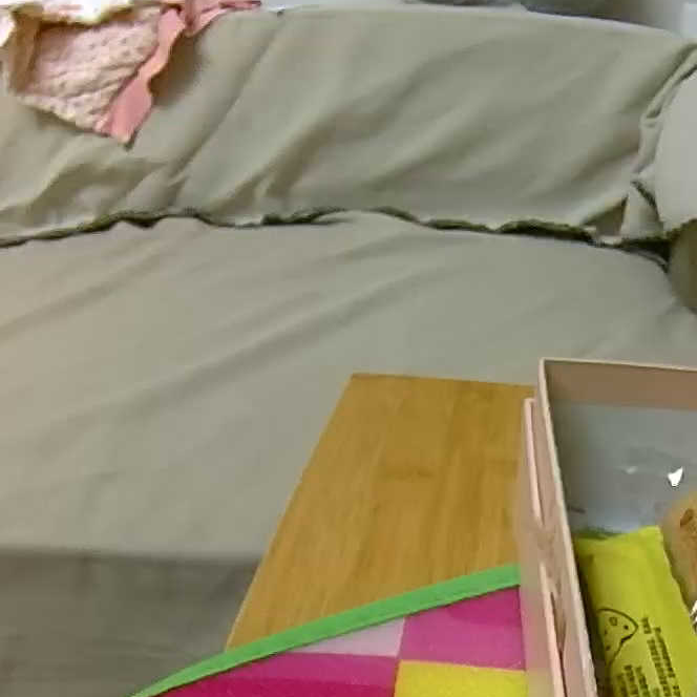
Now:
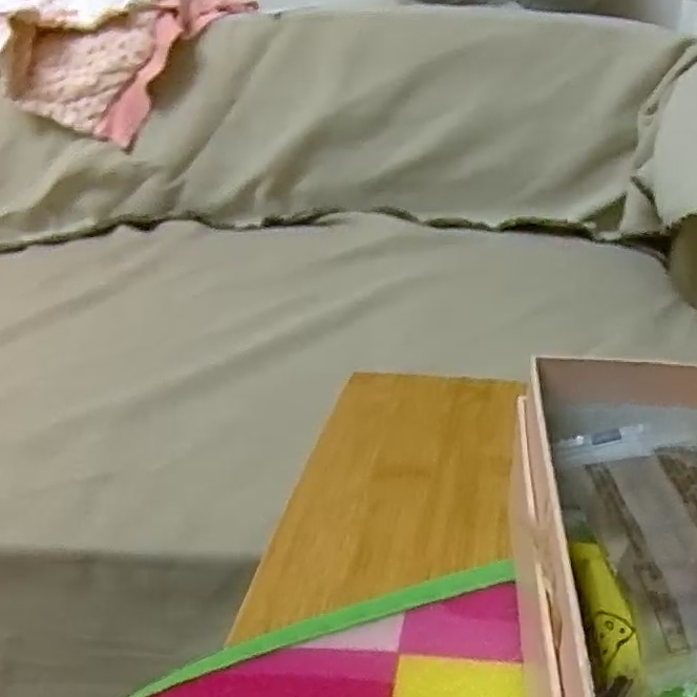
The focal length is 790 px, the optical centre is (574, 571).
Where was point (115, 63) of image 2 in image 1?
[117, 59]
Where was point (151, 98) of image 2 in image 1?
[153, 94]
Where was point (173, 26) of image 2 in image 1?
[176, 23]
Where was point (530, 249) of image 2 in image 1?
[531, 251]
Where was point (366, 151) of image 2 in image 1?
[369, 151]
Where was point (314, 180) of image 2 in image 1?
[315, 178]
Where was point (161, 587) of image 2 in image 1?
[159, 586]
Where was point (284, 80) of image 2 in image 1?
[288, 78]
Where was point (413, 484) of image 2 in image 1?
[415, 486]
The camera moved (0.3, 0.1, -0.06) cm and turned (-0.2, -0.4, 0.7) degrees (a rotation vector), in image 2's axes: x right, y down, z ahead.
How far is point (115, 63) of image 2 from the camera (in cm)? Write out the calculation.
Same point in image 1: (117, 59)
Lens distortion: too large to triangulate
Depth ≈ 66.6 cm
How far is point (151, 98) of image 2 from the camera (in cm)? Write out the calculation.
Same point in image 1: (153, 94)
Lens distortion: too large to triangulate
Depth ≈ 71.3 cm
